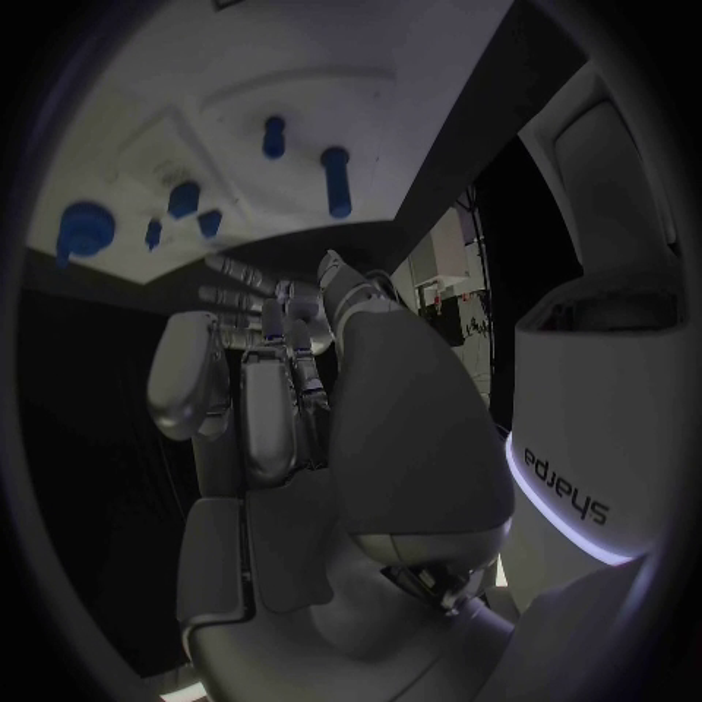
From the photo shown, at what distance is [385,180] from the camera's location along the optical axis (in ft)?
0.539

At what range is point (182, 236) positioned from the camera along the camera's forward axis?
15.5 cm

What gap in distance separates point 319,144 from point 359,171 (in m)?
0.045

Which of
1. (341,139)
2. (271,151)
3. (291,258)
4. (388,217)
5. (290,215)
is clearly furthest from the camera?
(291,258)

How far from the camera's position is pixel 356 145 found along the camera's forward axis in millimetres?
115

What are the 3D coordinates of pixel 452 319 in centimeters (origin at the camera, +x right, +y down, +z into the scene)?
(91.8, -21.6, 155.6)

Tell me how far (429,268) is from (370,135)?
1.488 metres

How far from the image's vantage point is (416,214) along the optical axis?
0.767ft

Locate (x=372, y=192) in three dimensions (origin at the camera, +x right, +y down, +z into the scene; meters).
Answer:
(0.027, -0.131, 0.179)

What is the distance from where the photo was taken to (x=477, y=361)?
9.690 ft

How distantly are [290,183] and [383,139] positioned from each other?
0.082 meters

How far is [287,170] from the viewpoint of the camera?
127 millimetres

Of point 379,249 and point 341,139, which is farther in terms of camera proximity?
point 379,249

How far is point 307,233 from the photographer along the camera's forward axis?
0.789 ft

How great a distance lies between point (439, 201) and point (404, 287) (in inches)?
51.40

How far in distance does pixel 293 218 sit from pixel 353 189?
72 mm

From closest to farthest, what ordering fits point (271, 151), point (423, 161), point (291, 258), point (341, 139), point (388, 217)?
point (271, 151) → point (341, 139) → point (423, 161) → point (388, 217) → point (291, 258)

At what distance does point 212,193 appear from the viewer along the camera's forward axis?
0.400 ft

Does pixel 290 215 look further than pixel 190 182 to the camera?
Yes

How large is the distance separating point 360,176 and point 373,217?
0.270 ft

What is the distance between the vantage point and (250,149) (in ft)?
0.324

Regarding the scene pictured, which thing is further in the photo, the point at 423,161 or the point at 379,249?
the point at 379,249

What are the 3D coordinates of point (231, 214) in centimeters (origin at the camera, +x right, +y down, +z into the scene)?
(-11.1, -10.6, 15.6)
